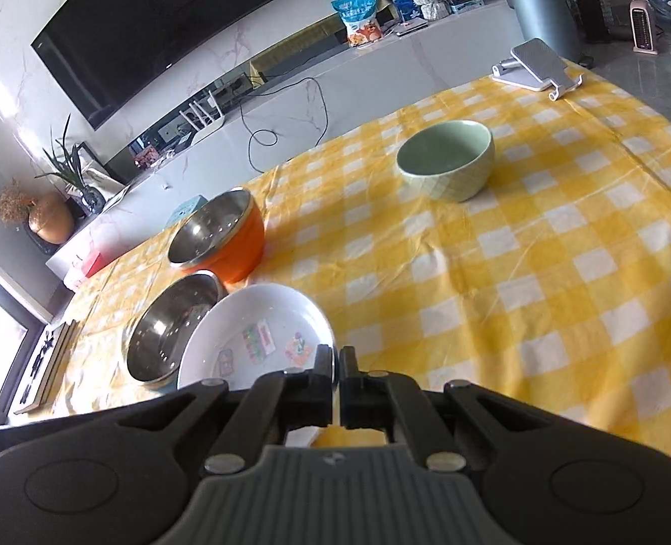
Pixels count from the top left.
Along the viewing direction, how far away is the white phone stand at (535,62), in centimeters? ~37.9 centimeters
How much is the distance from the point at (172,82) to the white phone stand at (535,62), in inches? ~67.7 inches
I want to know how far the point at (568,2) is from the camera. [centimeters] ~90.2 centimeters
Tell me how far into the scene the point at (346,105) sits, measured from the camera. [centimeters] ~145.1 centimeters
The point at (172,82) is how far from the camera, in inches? ~61.3 inches
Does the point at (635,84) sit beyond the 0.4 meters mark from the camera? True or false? True
